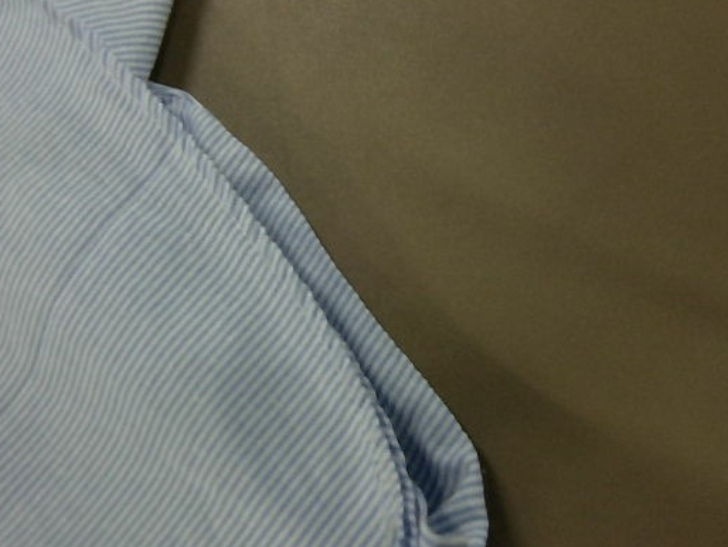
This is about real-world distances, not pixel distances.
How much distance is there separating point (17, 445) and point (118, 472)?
37 millimetres

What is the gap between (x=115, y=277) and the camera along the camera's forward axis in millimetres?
187

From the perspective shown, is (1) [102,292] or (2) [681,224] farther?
(1) [102,292]

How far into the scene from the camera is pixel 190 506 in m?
0.18

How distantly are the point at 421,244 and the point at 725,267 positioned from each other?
0.07m

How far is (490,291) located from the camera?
0.568 feet

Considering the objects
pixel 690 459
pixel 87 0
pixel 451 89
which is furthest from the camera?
pixel 87 0

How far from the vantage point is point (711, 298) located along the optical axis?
158mm

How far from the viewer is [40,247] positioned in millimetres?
196

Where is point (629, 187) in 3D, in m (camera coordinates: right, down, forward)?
(0.067, -0.022, 0.166)

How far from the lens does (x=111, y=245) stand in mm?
189

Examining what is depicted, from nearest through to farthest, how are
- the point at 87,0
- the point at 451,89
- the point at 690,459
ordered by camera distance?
1. the point at 690,459
2. the point at 451,89
3. the point at 87,0

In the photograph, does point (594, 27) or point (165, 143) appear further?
point (165, 143)

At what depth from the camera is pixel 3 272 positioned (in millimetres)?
203

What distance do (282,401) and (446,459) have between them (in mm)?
45

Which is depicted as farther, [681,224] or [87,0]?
[87,0]

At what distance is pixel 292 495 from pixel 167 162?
0.329 feet

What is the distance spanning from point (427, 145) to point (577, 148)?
0.04 m

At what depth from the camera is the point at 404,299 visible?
0.18 meters

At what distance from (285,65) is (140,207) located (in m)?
0.06

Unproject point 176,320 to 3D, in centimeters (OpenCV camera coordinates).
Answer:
(-5.2, 1.3, 18.2)

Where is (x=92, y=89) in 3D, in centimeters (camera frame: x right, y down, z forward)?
(-8.5, -5.7, 20.1)

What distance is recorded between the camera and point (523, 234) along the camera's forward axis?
172 mm
